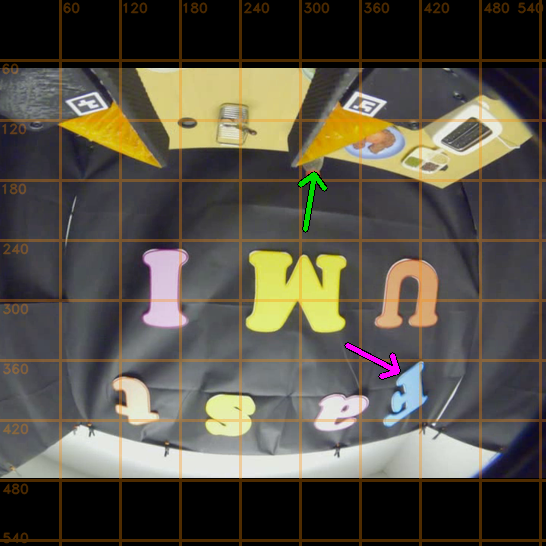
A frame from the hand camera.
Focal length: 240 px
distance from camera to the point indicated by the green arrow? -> 0.528 m.
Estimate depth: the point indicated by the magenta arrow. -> 0.872 m.
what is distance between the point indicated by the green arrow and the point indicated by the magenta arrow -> 0.939 m.
